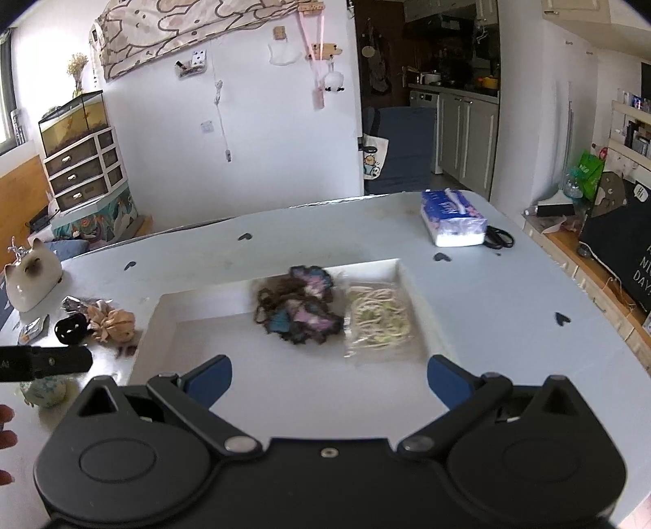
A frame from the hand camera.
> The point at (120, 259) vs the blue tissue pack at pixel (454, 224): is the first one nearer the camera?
Nope.
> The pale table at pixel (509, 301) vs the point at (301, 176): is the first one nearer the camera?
Yep.
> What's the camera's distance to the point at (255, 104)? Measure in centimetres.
Roughly 112.8 centimetres.
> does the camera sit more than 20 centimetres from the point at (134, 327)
Yep.
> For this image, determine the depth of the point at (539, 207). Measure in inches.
Roughly 57.0 inches.
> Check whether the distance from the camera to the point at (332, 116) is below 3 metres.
Yep.
